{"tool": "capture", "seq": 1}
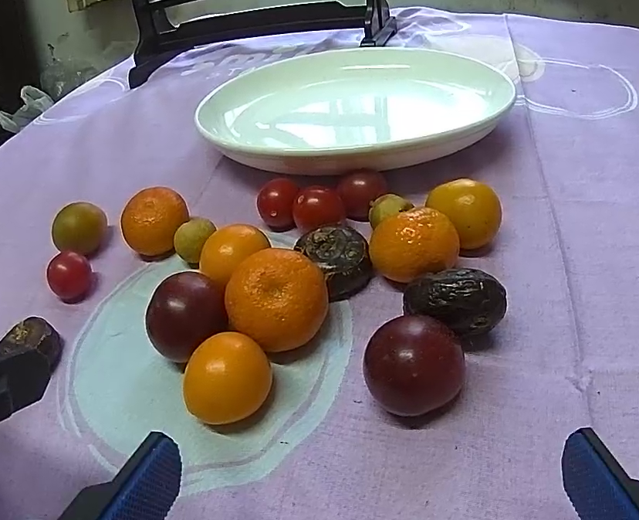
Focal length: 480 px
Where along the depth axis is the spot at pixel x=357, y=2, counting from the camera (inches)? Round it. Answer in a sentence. Looking through the camera, the spot at pixel x=357, y=2 is about 44 inches away.
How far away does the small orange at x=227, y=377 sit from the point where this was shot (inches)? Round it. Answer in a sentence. The small orange at x=227, y=377 is at a depth of 7 inches.
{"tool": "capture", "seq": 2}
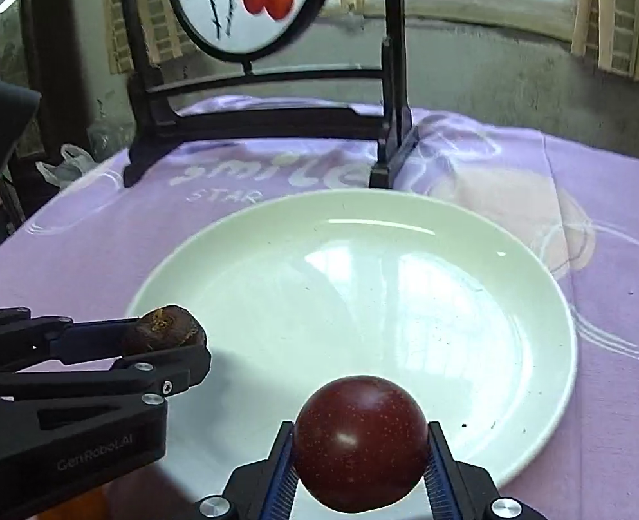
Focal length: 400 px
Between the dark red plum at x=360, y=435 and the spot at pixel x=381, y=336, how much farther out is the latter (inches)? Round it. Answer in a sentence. How much farther the spot at pixel x=381, y=336 is than the dark red plum at x=360, y=435 from the camera: 5 inches.
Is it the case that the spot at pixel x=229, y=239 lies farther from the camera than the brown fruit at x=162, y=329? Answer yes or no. Yes
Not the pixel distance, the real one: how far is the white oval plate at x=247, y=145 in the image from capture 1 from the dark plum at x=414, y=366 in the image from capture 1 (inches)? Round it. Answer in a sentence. The segment joining the white oval plate at x=247, y=145 in the image from capture 1 and the dark plum at x=414, y=366 in the image from capture 1 has a length of 7 inches.
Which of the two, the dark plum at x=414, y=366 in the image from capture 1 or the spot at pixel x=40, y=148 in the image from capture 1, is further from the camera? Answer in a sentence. Of the dark plum at x=414, y=366 in the image from capture 1 and the spot at pixel x=40, y=148 in the image from capture 1, the one sitting further away is the spot at pixel x=40, y=148 in the image from capture 1.
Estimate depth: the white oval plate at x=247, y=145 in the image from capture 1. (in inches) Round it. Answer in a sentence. From the look of it, the white oval plate at x=247, y=145 in the image from capture 1 is 11 inches from the camera.
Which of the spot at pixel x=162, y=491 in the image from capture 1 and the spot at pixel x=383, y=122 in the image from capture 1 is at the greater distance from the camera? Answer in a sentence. Seen from the camera, of the spot at pixel x=162, y=491 in the image from capture 1 and the spot at pixel x=383, y=122 in the image from capture 1 the further one is the spot at pixel x=383, y=122 in the image from capture 1.
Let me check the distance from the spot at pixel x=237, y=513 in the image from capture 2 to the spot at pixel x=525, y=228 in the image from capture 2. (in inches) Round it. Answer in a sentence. The spot at pixel x=525, y=228 in the image from capture 2 lies at a distance from the spot at pixel x=237, y=513 in the image from capture 2 of about 12 inches.
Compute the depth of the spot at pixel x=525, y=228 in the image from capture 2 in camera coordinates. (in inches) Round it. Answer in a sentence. Along the camera's viewing axis, the spot at pixel x=525, y=228 in the image from capture 2 is 11 inches out.
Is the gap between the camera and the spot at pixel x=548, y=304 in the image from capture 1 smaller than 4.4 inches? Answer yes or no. No
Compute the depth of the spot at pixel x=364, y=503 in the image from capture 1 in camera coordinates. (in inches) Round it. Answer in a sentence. The photo places the spot at pixel x=364, y=503 in the image from capture 1 at a depth of 6 inches.
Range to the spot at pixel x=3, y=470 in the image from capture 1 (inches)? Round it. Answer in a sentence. From where the picture was taken, the spot at pixel x=3, y=470 in the image from capture 1 is about 7 inches away.
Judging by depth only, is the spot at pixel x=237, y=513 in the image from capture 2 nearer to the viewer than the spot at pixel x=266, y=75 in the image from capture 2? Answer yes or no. Yes
